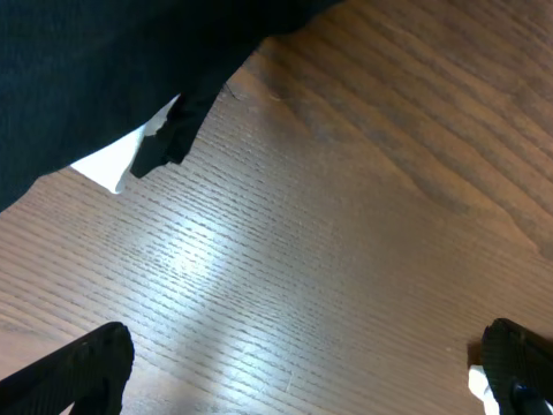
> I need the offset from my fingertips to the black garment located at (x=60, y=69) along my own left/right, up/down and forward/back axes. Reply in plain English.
Travel 6.5 cm to the left, 6.2 cm up and 3.4 cm forward.
